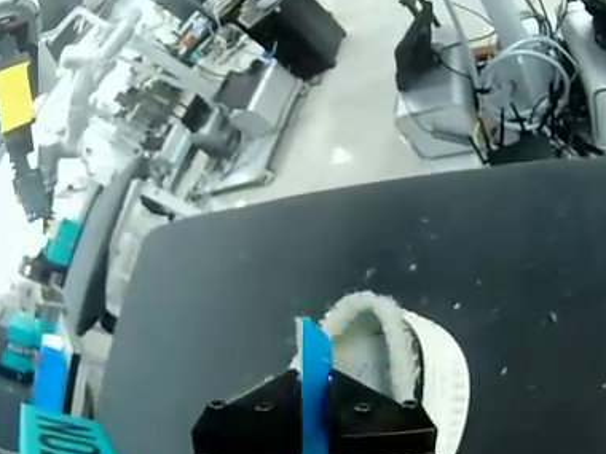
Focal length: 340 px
| pixel x=109, y=255 depth estimate | 1.05 m |
| pixel x=354, y=397 depth estimate | 0.09 m |
| pixel x=330, y=112 depth estimate | 1.74 m |
| pixel x=318, y=147 depth estimate | 1.66 m |
| pixel x=206, y=7 depth estimate | 1.70 m |
| pixel x=321, y=97 depth estimate | 1.88 m |
